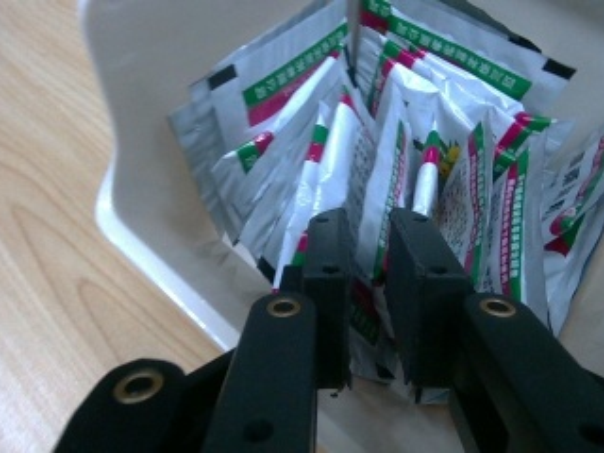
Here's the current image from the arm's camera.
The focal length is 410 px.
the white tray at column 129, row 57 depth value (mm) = 104
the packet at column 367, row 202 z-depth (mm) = 121
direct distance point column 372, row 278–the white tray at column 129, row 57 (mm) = 82
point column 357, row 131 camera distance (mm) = 139
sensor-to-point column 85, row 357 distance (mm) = 157
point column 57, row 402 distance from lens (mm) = 149
